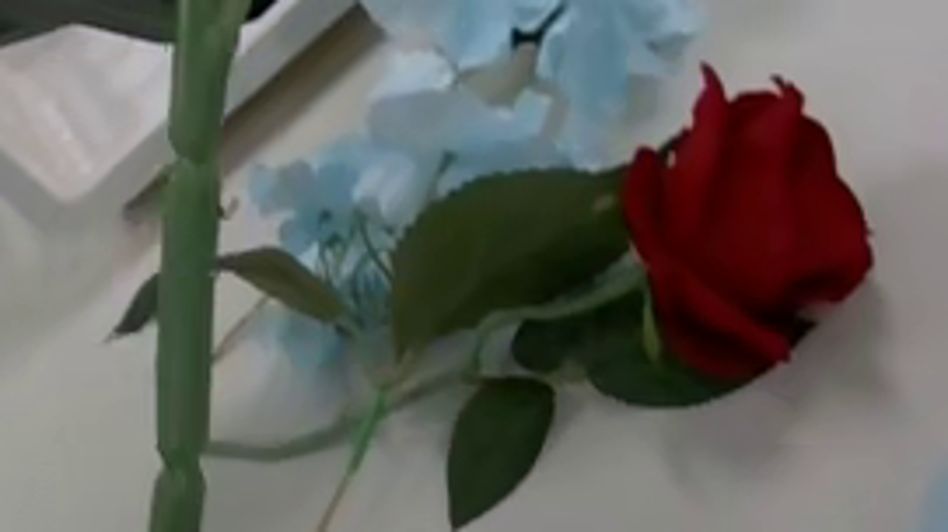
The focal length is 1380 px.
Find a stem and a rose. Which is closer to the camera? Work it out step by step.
Stem: at (376, 418), depth ≈ 51.6 cm
Rose: at (736, 239), depth ≈ 39.3 cm
Comparison: 39.3 < 51.6
Closer: rose
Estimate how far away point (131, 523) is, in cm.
56.5
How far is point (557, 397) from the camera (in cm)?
47.6
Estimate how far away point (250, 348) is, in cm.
59.3
